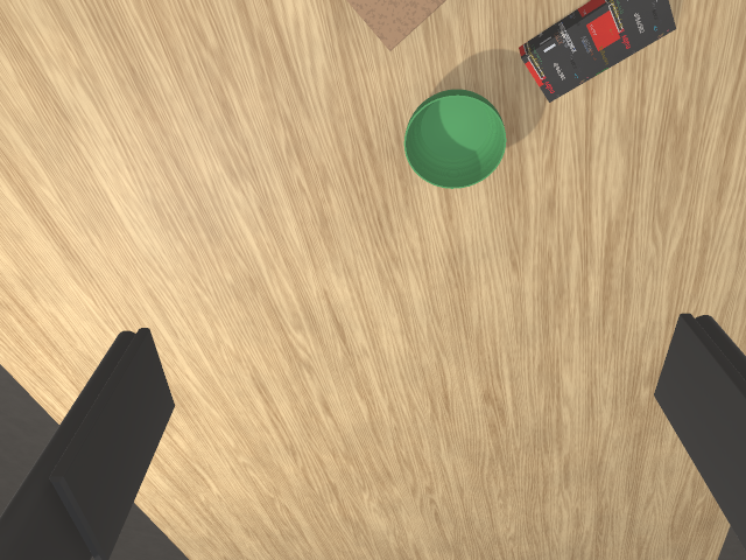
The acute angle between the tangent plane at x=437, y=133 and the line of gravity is 90 degrees.
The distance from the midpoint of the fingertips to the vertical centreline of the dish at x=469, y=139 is 10.4 centimetres.
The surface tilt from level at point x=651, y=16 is 25 degrees.
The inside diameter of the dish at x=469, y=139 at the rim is 7.2 centimetres.
